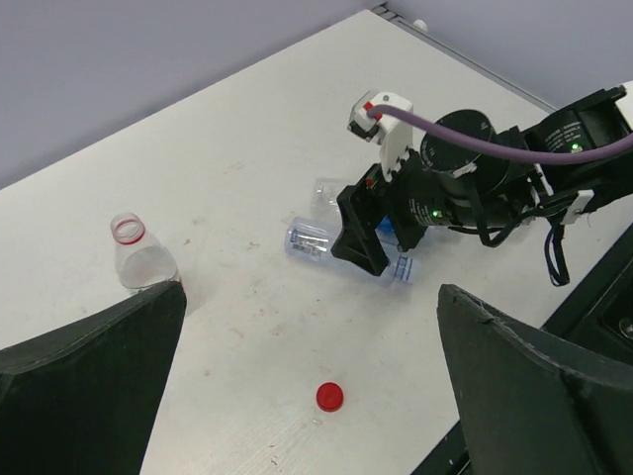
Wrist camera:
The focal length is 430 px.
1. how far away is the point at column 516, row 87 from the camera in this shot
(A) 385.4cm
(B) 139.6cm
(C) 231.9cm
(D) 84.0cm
D
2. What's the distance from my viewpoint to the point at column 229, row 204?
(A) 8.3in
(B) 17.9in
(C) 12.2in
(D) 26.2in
D
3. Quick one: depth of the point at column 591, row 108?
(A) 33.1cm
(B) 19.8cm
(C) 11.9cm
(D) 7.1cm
A
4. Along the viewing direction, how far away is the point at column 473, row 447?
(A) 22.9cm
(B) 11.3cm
B
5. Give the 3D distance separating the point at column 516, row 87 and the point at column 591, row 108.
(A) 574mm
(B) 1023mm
A
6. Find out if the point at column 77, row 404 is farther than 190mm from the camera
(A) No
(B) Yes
A
